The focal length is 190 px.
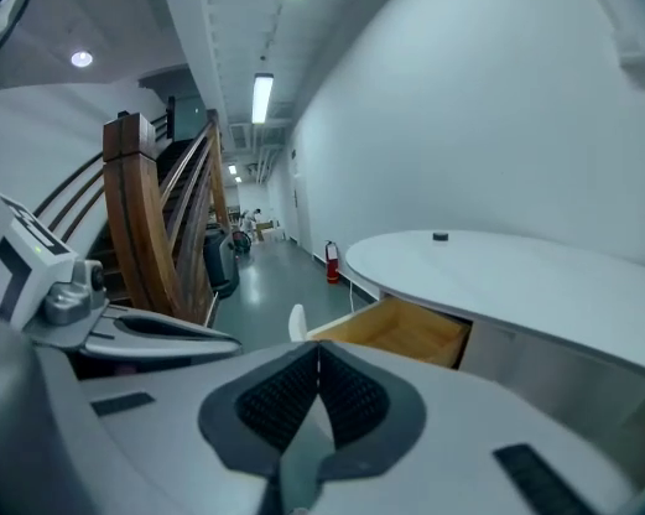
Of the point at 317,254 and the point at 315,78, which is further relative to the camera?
the point at 317,254

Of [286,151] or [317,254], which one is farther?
[286,151]

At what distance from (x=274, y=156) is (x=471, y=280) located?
4639 millimetres

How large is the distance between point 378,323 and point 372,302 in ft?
3.601

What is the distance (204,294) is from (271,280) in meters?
0.923

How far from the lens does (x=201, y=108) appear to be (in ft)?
10.955

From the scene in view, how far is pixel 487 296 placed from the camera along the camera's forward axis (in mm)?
219

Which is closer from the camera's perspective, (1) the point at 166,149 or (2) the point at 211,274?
(2) the point at 211,274

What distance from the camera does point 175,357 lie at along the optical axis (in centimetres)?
8.6

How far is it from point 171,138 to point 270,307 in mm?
4502

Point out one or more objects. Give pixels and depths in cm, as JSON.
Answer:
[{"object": "drawer", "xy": [400, 333], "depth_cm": 48.2}]

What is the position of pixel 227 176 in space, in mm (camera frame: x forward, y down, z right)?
(4090, -1987, -2360)

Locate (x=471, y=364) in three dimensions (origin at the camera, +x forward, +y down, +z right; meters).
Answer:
(0.291, 0.217, 0.295)

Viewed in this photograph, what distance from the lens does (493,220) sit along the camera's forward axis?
56.9cm

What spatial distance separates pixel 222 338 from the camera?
13.7cm

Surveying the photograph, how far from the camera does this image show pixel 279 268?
8.823 ft

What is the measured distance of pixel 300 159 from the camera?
8.602 feet

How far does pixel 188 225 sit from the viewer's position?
1067 millimetres
